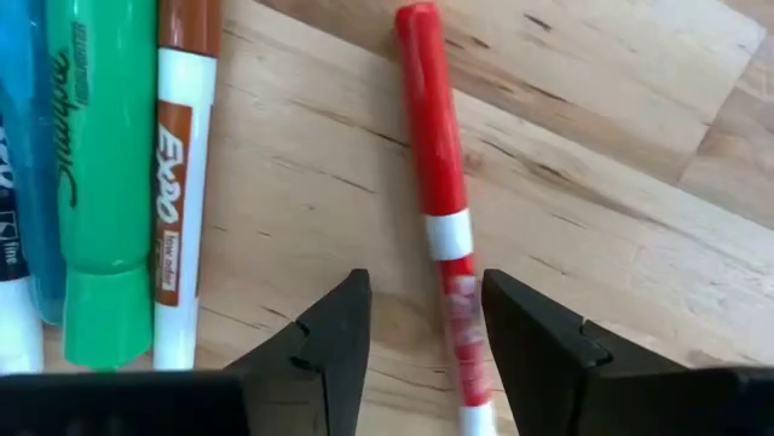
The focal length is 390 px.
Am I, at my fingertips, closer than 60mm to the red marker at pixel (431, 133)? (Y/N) Y
